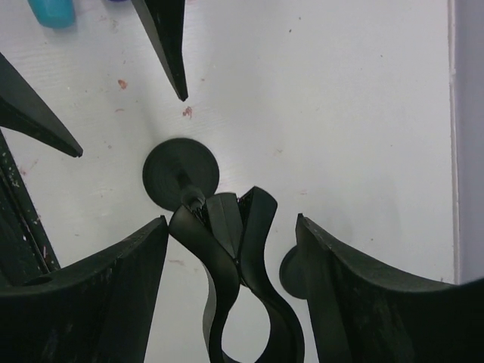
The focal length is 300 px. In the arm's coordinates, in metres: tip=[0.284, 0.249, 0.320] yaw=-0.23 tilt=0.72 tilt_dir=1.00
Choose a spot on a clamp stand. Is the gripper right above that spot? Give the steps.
Clamp stand: pixel (180, 169)
Going straight down, the gripper lands at: (231, 222)
Error right in the image ≈ -0.003 m
Error up in the image ≈ -0.017 m, ignoring height (the point only appears above the landing spot because of the viewpoint)
Image right, in the arm's axes = (cos(yaw), sin(yaw)) = (cos(-0.23), sin(-0.23)) = (0.974, -0.228)
Image up, in the arm's axes = (-sin(yaw), cos(yaw)) = (0.228, 0.974)
Move = error right × image right + error up × image up = -0.003 × (0.974, -0.228) + (-0.017) × (0.228, 0.974) = (-0.007, -0.016) m
Target = tip + move = (0.284, 0.249) + (-0.007, -0.016) = (0.277, 0.233) m
Length of the move = √((-0.007)² + (-0.016)²) = 0.017 m
Lined up (within 0.02 m)? 0.017 < 0.02, so yes
